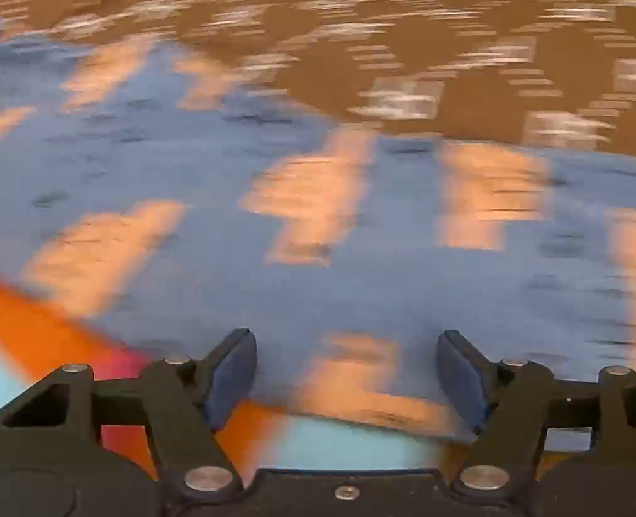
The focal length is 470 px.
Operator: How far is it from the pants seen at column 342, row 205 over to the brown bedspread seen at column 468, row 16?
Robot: About 19.1cm
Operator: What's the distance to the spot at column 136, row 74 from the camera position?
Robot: About 29.9cm
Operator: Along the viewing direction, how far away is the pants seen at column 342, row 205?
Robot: About 23.0cm
